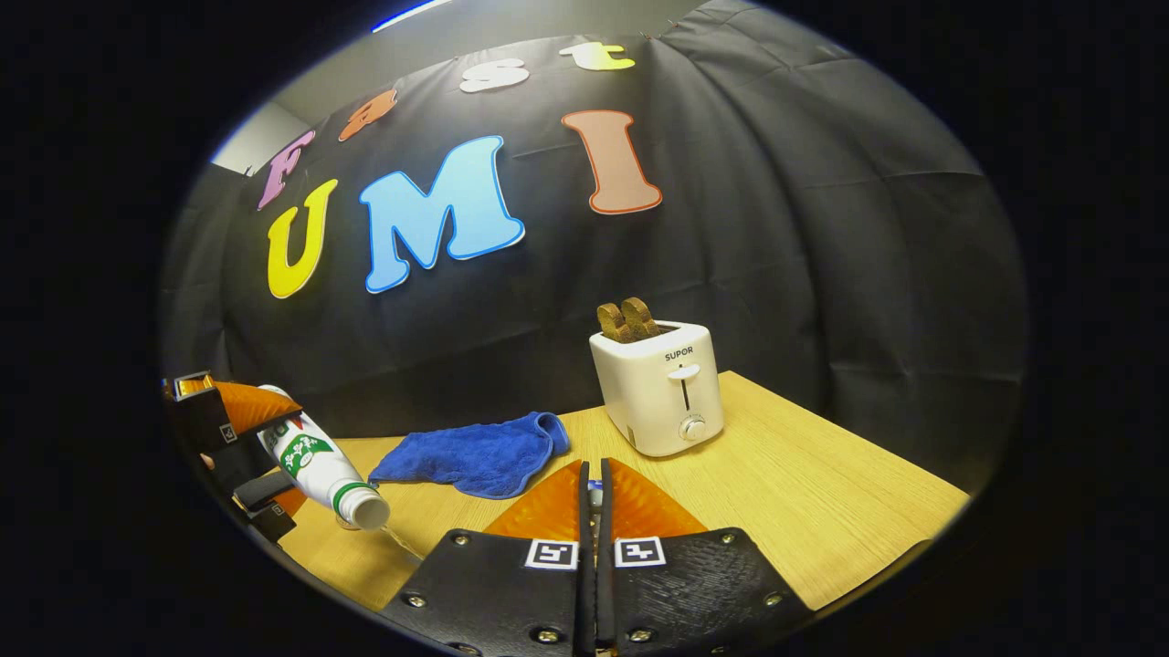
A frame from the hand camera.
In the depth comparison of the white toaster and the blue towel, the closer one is the white toaster.
